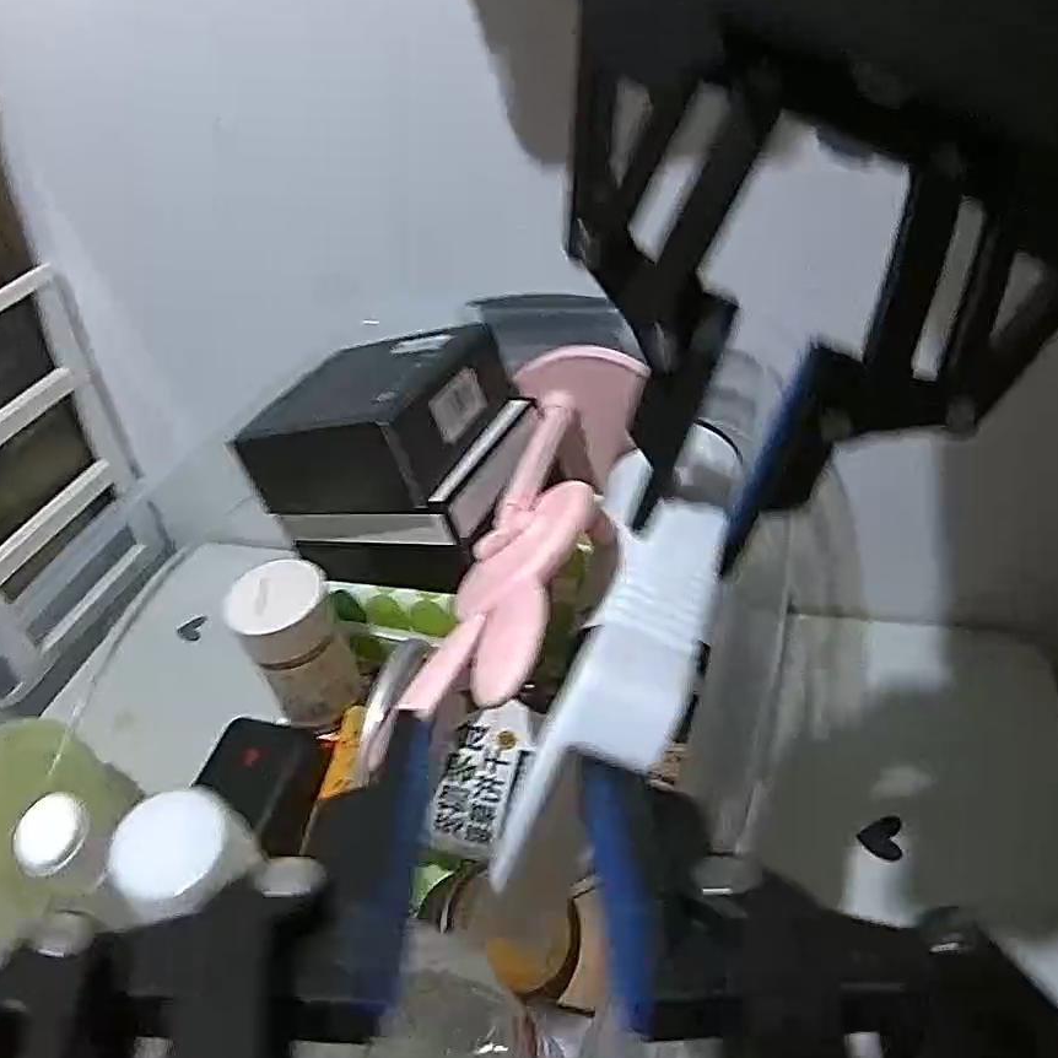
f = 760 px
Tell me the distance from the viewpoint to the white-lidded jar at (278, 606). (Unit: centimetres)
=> 32.4cm.
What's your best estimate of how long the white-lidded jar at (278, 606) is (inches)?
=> Probably 3.1in.
